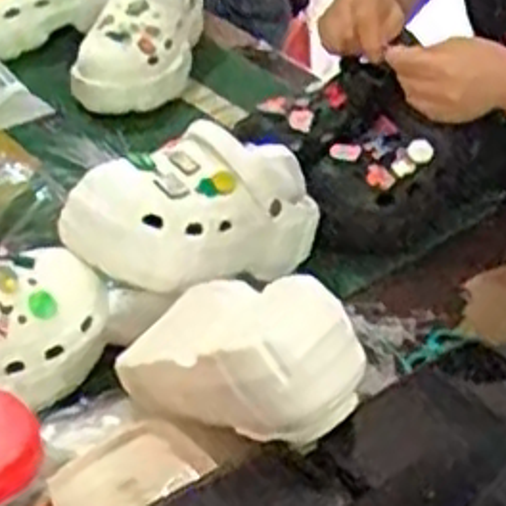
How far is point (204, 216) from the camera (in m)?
0.924
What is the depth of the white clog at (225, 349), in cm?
79.5
